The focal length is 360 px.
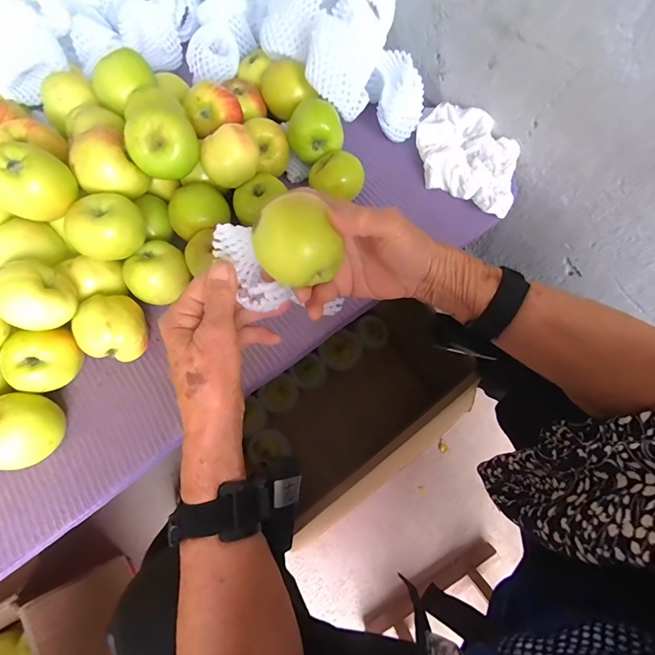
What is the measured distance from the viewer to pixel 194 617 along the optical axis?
216mm

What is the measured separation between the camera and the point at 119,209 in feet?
1.11

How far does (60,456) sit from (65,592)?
0.28 m

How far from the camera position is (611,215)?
39.0cm

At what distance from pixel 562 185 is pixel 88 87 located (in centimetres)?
54.4

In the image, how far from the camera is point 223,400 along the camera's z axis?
24.1 cm

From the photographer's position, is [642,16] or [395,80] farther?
[395,80]

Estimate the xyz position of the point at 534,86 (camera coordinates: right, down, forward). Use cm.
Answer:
(21.7, -25.1, 38.4)

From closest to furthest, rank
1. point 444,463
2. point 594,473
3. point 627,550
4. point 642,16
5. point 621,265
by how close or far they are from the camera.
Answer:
point 627,550 → point 594,473 → point 642,16 → point 621,265 → point 444,463

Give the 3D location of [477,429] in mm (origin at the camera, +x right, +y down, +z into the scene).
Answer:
(315, 216, 741)

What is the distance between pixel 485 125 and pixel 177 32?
0.45m

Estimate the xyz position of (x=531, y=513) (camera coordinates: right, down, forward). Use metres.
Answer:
(0.175, 0.160, 0.299)

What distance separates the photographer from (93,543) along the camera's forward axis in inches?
26.59

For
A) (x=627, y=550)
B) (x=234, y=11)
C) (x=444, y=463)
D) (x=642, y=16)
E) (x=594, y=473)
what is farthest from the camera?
(x=444, y=463)

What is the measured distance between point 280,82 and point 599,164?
14.58 inches

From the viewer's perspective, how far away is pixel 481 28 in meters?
0.40

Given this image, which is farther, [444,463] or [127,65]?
[444,463]

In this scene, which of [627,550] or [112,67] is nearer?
[627,550]

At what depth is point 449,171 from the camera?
0.44m

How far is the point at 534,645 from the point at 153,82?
631 millimetres

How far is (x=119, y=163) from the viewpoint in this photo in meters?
0.35

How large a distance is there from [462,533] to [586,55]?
724 millimetres

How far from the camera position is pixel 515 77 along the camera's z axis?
15.54 inches
